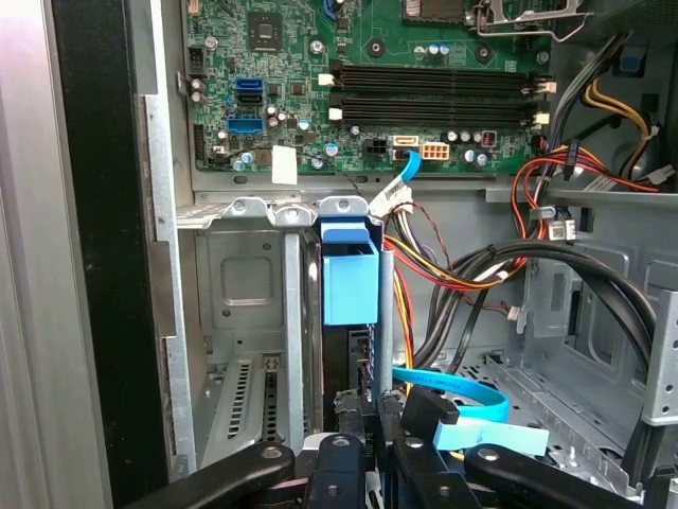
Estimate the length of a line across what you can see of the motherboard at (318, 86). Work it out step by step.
Actual span ≈ 23.8 cm
Edge pixels: (188, 86), (548, 86)
Span in the image = 548 - 188 = 360 px
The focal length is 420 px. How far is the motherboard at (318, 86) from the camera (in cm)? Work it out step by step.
Depth = focal length × actual span / span in the image = 420 × 23.8 / 360 = 27.8 cm
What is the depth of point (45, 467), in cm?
31.6
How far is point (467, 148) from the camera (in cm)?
29.5
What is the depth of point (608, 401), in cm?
25.1
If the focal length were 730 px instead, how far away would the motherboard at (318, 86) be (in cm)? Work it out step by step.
Depth = focal length × actual span / span in the image = 730 × 23.8 / 360 = 48.3 cm
